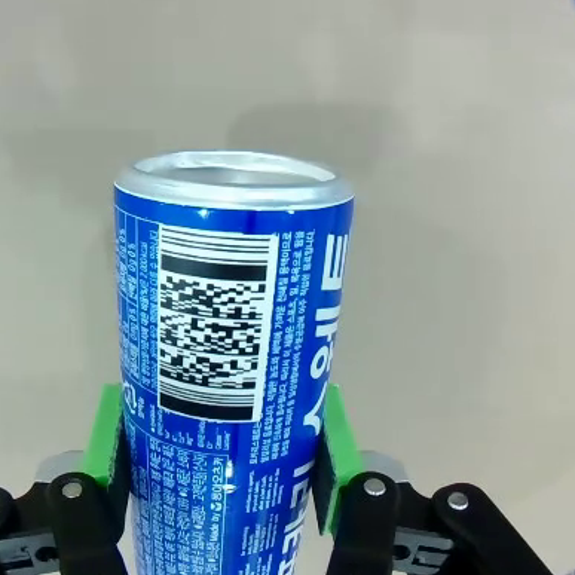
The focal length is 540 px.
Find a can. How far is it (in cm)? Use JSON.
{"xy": [234, 238], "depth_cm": 9.6}
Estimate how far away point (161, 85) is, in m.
0.161
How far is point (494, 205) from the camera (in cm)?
18.2
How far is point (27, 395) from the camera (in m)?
0.203
